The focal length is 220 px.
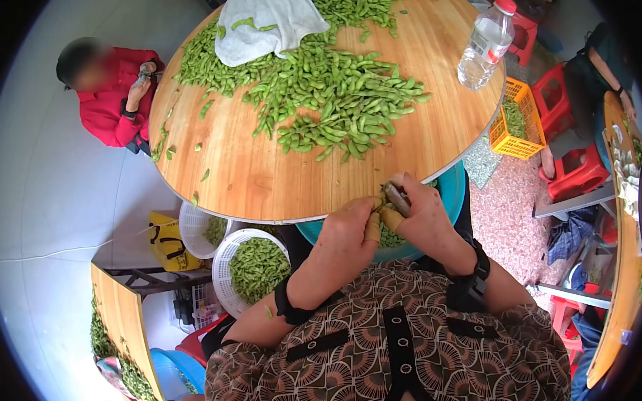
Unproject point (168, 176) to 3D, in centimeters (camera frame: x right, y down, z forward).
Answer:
(-39.2, -6.2, 46.7)

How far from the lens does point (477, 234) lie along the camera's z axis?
90.7cm

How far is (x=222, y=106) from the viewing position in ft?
1.503

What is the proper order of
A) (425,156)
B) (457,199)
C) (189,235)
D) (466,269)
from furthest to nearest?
(189,235)
(457,199)
(425,156)
(466,269)

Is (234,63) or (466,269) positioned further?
(234,63)

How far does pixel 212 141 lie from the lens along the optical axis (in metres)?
0.444

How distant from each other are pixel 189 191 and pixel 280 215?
0.795 ft

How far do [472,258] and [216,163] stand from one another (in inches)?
19.01

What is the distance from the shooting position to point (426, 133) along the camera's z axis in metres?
0.333

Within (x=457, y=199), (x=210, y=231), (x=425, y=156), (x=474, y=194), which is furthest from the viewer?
(x=210, y=231)

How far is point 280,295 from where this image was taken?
0.854 ft

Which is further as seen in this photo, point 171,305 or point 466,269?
point 171,305

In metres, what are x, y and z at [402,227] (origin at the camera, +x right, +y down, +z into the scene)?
(0.095, 0.032, 0.247)

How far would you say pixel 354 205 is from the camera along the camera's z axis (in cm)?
25.7

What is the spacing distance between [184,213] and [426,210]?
1.236m

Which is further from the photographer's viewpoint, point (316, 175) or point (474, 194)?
point (474, 194)

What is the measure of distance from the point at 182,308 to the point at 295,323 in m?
1.184

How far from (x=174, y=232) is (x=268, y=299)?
3.454ft

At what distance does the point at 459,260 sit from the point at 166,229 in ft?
4.166

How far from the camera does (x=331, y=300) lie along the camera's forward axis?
0.282 m

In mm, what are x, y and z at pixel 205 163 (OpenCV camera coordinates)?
(-256, -81, 437)

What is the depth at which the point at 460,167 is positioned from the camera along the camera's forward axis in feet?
1.374

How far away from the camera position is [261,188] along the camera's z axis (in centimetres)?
38.6
